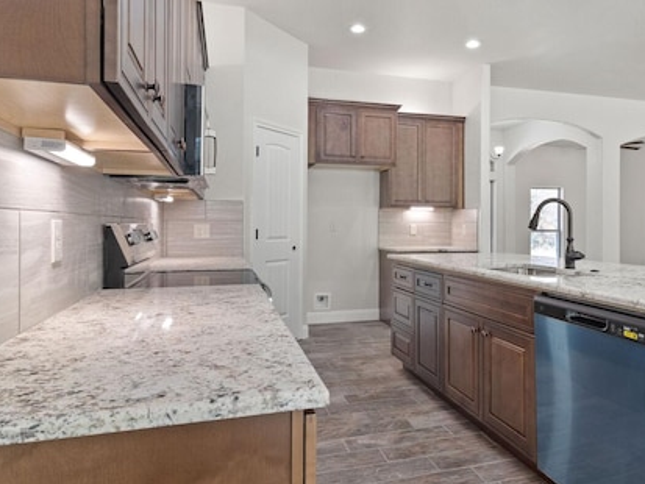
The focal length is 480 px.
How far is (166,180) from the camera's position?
2.44m

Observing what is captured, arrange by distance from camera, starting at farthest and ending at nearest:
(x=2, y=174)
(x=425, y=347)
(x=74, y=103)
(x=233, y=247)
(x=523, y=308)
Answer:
1. (x=233, y=247)
2. (x=425, y=347)
3. (x=523, y=308)
4. (x=2, y=174)
5. (x=74, y=103)

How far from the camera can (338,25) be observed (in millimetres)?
4365

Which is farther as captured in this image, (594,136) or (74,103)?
(594,136)

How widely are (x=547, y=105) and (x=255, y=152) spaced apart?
159 inches

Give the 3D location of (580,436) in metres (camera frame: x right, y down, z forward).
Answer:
(1.00, 0.75, 1.75)

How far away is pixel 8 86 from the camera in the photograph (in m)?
0.79

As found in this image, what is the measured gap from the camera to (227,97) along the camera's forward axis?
4126 mm

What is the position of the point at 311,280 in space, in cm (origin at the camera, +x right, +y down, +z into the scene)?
(-11, 47, 580)

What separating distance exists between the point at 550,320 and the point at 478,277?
24.3 inches

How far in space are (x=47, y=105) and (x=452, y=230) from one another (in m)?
5.56

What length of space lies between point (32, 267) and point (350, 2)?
3.45 meters

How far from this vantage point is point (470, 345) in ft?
8.46

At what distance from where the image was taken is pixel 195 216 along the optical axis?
407cm

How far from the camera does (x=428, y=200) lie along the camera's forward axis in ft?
18.5

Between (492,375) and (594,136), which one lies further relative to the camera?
(594,136)

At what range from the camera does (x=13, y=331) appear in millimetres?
1156

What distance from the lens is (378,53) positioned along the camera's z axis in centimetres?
504

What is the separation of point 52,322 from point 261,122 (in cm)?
327

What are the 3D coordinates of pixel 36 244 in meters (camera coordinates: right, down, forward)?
(-0.73, 0.01, 1.31)

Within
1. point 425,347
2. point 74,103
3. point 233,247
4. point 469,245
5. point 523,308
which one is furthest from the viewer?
point 469,245

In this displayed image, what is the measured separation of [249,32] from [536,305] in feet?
11.2

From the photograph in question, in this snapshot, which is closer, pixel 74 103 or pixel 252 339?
pixel 74 103
